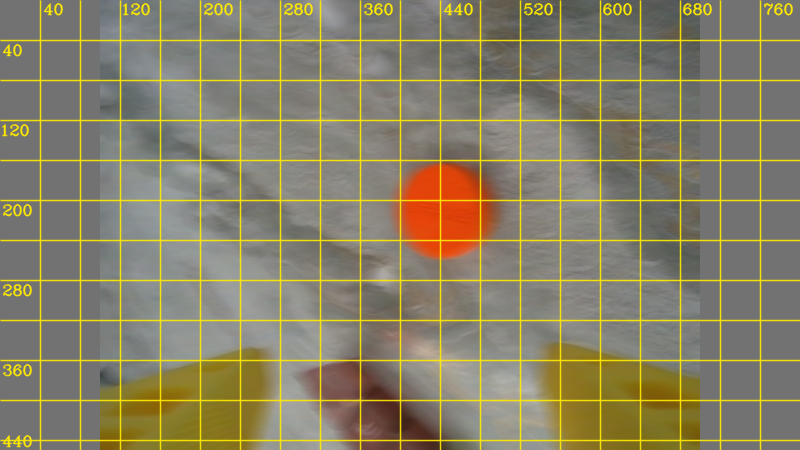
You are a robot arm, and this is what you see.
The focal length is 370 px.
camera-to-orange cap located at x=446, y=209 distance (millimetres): 191
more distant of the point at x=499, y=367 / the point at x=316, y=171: point at x=316, y=171
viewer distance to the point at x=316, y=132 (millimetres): 254
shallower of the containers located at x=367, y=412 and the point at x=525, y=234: point at x=525, y=234
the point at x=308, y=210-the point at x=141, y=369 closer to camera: point at x=308, y=210
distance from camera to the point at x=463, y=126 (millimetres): 200
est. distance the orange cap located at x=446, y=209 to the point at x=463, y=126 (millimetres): 48
